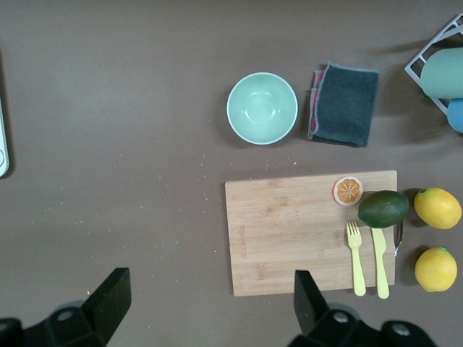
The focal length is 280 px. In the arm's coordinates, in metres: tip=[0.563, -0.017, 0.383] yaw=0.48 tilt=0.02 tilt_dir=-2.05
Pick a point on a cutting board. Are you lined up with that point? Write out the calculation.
Cutting board: at (286, 222)
Spot straight below the gripper: (228, 181)
Gap right in the picture ≈ 0.113 m
Gap up in the picture ≈ -0.082 m
Picture right, in the arm's axes = (cos(yaw), sin(yaw)) = (cos(0.48), sin(0.48)) = (0.887, 0.462)
Picture up, in the arm's axes = (-sin(yaw), cos(yaw)) = (-0.462, 0.887)
Move = gap right · picture right + gap up · picture up = 0.113 · (0.887, 0.462) + (-0.082) · (-0.462, 0.887) = (0.138, -0.021) m
Goal = tip + move = (0.563, -0.017) + (0.138, -0.021) = (0.701, -0.038) m
Distance to move = √(0.138² + (-0.021)²) = 0.140 m
Lined up (within 0.02 m)? 0.140 ≥ 0.02, so no
